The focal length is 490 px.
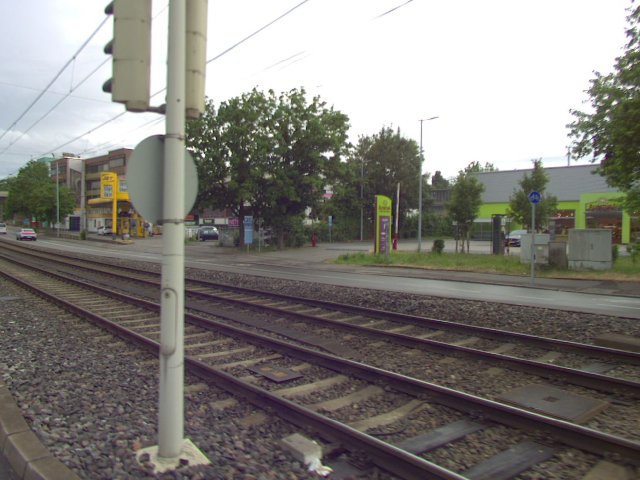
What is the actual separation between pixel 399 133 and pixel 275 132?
22.4 meters

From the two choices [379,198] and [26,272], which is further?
[379,198]

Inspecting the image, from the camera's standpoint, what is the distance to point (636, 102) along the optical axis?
16.3 meters

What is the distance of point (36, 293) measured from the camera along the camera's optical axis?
1329cm

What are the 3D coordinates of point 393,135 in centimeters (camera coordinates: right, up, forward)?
(877, 1222, 6005)

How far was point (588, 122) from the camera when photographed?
18275 millimetres

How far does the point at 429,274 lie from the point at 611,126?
7836mm

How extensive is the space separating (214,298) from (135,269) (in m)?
9.85

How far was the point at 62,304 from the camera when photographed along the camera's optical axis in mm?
10889

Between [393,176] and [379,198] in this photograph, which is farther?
[393,176]

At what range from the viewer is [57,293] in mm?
13544

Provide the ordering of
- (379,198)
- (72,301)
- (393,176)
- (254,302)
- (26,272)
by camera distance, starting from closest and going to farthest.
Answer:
(254,302) → (72,301) → (26,272) → (379,198) → (393,176)

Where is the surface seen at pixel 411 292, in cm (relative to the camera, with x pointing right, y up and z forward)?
(238, -133, 1339)

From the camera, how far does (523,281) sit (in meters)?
17.7

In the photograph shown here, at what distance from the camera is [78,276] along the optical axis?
18.0 meters

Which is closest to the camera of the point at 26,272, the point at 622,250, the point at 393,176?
the point at 26,272

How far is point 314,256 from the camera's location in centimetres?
3176

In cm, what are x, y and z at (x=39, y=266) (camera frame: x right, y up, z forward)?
(-1380, -124, 2335)

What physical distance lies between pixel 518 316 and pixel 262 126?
28.8 meters

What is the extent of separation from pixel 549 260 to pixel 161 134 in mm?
19846

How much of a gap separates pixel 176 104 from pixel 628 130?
17583 millimetres

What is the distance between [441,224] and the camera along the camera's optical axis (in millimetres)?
70805

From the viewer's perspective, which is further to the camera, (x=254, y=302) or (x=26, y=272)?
(x=26, y=272)
